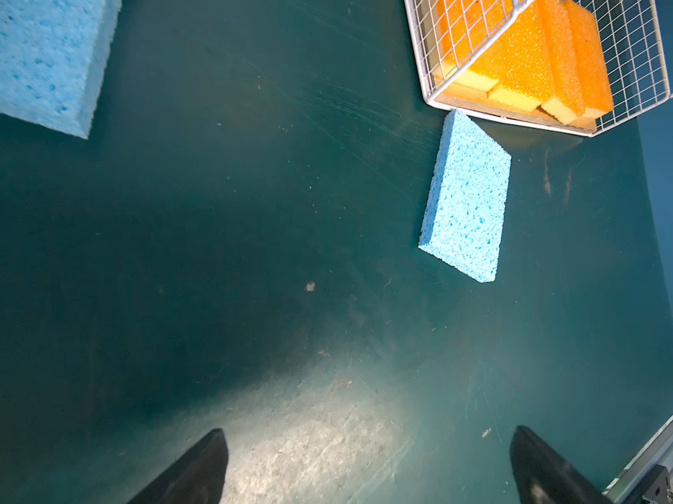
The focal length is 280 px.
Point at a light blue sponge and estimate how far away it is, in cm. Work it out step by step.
Position in the image: (462, 226)
Endpoints: (455, 267), (480, 129)
Span in the image = √((480 - 455)² + (267 - 129)²) = 140 px
Real span ≈ 11.7 cm
Distance = focal length · real span / span in the image = 280 · 11.7 / 140 = 23.4 cm
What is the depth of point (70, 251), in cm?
12.2
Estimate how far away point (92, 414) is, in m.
0.12
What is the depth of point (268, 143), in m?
0.17
